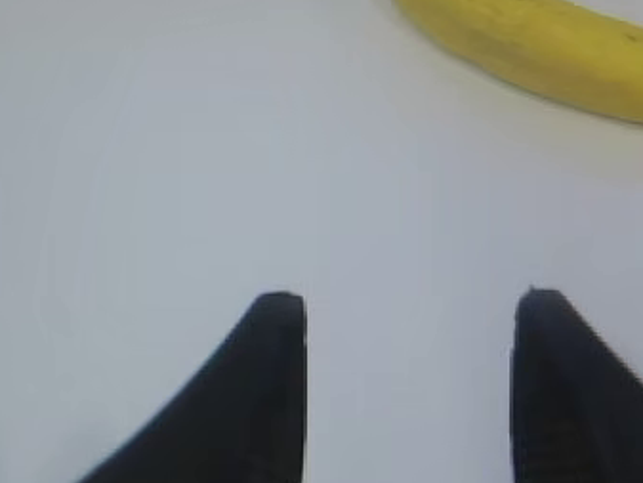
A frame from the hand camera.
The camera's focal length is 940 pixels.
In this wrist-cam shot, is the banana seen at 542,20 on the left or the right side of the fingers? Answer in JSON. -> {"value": "right"}
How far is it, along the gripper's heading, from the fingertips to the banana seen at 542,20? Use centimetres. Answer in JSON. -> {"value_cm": 28.0}
